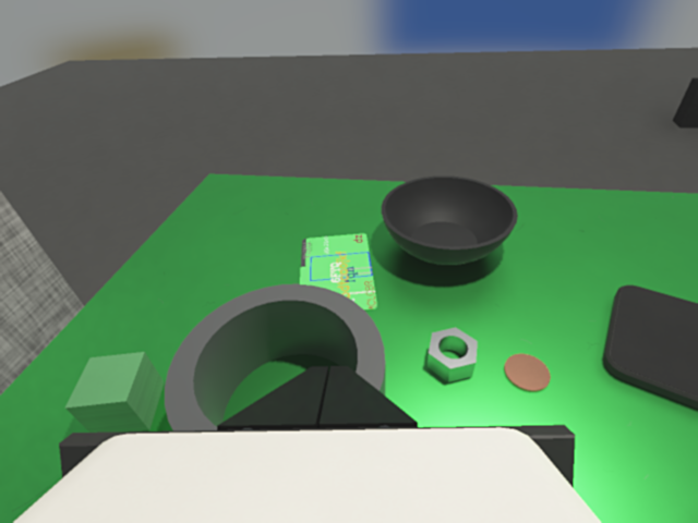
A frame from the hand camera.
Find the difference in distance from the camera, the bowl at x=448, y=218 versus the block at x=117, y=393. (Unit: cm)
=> 13.7 cm
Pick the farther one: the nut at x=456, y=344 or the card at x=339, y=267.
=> the card
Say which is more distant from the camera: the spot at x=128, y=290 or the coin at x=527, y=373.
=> the spot at x=128, y=290
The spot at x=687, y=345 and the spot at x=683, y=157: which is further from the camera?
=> the spot at x=683, y=157
